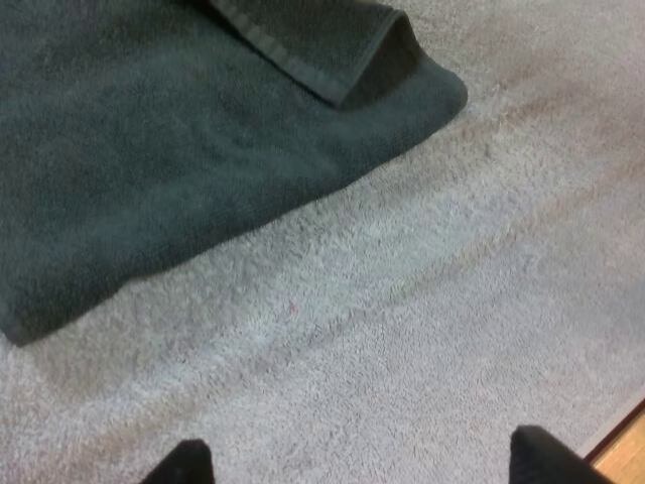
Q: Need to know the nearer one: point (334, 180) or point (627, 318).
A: Point (334, 180)
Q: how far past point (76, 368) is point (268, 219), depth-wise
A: 2.3 inches
